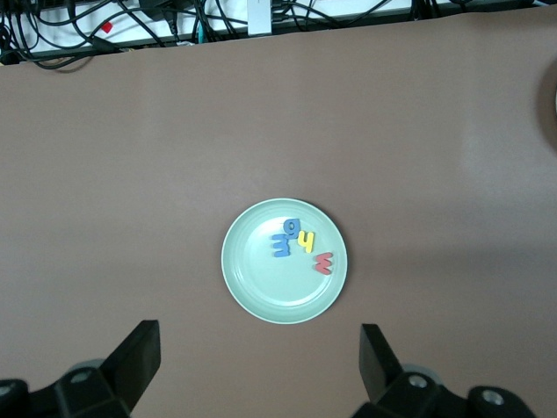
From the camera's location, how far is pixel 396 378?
0.110 metres

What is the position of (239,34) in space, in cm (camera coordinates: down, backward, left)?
(-30.4, -59.4, 6.8)

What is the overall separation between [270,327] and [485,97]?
0.494 metres

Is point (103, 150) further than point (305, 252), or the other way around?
point (103, 150)

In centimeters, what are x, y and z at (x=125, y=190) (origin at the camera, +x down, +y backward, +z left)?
(-3.3, -60.4, 27.2)

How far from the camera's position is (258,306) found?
0.553m

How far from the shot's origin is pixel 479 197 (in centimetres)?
51.0

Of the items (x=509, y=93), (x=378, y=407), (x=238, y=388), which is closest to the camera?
(x=378, y=407)

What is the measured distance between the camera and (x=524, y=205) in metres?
0.500

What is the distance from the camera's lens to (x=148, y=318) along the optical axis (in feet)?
1.979

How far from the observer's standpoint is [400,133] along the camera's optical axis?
1.729 ft

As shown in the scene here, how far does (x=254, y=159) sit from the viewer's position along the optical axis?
0.565 m

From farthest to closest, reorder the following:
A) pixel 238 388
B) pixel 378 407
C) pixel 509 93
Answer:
pixel 238 388, pixel 509 93, pixel 378 407

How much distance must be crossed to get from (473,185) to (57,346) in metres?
0.778

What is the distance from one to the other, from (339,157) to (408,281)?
22.3 cm

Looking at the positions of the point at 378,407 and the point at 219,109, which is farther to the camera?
the point at 219,109

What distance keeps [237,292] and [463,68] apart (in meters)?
0.493

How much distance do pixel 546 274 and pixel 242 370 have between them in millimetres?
500

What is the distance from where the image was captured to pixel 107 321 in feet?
2.023

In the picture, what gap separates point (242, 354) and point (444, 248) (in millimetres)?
371

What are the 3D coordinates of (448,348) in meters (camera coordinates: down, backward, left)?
(0.217, -0.522, -0.265)

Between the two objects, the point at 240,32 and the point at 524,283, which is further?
the point at 240,32

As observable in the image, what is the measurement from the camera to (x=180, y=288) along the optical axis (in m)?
0.592
